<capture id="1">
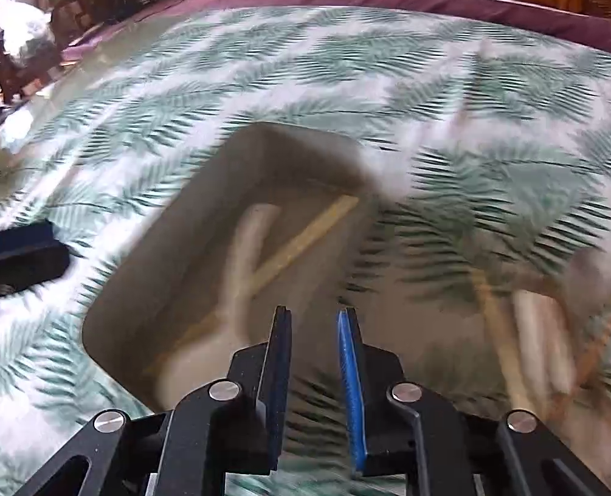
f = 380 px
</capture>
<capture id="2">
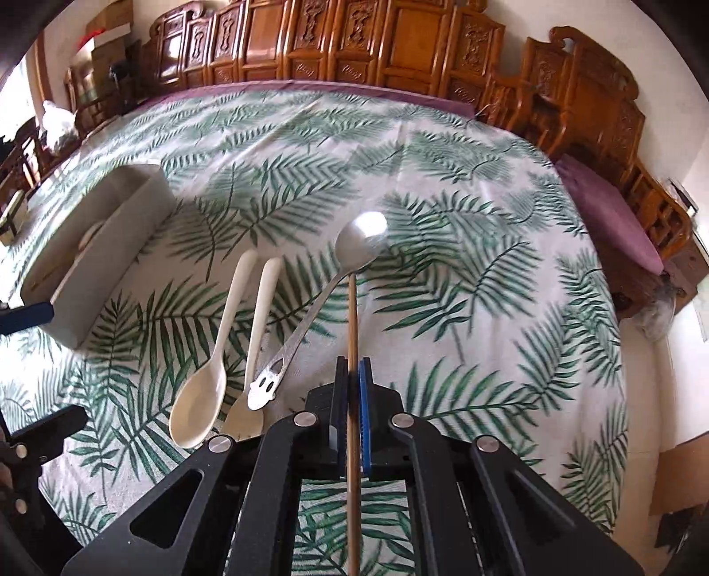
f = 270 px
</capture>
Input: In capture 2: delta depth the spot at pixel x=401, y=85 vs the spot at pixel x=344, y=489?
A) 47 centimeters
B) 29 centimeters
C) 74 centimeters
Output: C) 74 centimeters
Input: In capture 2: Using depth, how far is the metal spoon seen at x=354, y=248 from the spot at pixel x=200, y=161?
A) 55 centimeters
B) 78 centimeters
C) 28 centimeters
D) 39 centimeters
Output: C) 28 centimeters
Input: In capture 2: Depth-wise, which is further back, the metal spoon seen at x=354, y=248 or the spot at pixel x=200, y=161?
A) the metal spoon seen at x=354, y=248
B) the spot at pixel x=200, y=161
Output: B) the spot at pixel x=200, y=161
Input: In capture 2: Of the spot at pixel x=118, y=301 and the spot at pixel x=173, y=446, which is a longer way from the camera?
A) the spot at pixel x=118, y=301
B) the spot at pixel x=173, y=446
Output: A) the spot at pixel x=118, y=301
